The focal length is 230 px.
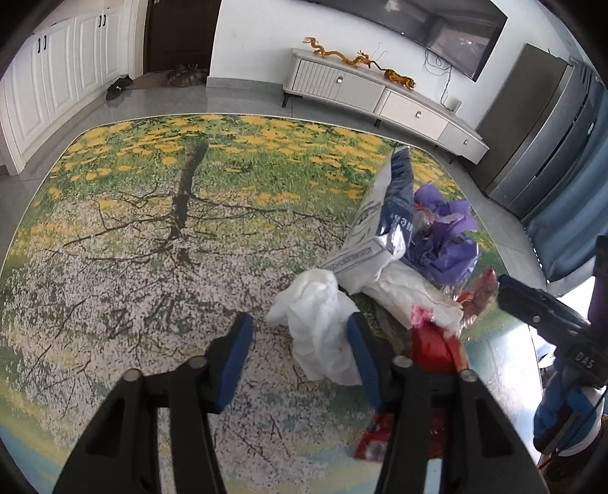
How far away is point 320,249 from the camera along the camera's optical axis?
0.562 ft

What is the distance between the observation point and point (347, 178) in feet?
0.761

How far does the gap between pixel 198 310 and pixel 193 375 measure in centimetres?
6.0

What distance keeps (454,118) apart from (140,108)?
2363 millimetres

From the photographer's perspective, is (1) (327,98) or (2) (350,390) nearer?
(2) (350,390)

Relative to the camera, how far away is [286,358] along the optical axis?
0.123m

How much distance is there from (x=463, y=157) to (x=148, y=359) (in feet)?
8.576

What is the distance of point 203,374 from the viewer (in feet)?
0.238

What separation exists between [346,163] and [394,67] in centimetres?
177.4

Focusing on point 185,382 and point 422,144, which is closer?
point 185,382

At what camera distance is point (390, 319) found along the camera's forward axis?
0.498 ft

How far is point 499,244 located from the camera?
4.008 ft

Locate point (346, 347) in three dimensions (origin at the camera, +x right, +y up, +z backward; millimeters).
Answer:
(23, -45, -109)

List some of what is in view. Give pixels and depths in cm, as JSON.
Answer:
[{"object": "landscape-print cloth", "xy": [152, 228], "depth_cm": 14.4}, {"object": "blue-and-white snack bag", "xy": [384, 224], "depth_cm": 12.4}, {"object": "crumpled white wad", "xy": [319, 319], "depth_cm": 10.9}]

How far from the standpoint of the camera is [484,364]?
148mm

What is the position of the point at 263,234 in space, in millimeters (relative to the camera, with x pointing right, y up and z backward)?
(-27, 16, -166)

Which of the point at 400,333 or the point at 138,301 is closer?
the point at 138,301

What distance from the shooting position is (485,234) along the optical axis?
0.263 meters
